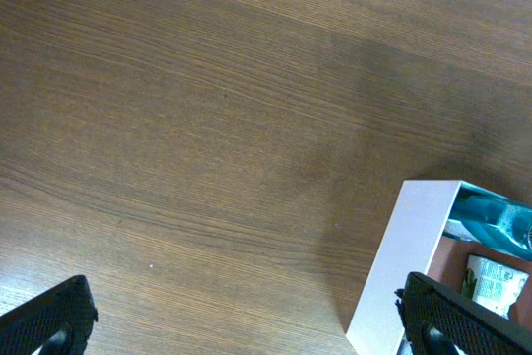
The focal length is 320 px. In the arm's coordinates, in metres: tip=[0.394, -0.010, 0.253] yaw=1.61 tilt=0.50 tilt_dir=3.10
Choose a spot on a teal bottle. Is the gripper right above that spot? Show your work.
Teal bottle: at (521, 231)
Going straight down, the gripper lands at: (239, 218)
Gap right in the picture ≈ 0.197 m
Gap up in the picture ≈ 0.003 m
Picture right, in the arm's axes = (cos(yaw), sin(yaw)) = (cos(1.61), sin(1.61)) = (-0.039, 0.999)
Picture up, in the arm's axes = (-sin(yaw), cos(yaw)) = (-0.999, -0.039)
Move = gap right × picture right + gap up × picture up = 0.197 × (-0.039, 0.999) + 0.003 × (-0.999, -0.039) = (-0.011, 0.197) m
New position = tip + move = (0.394, -0.010) + (-0.011, 0.197) = (0.383, 0.187) m
Distance to move = √((-0.011)² + 0.197²) = 0.197 m
Lined up (within 0.02 m)? 0.197 ≥ 0.02, so no
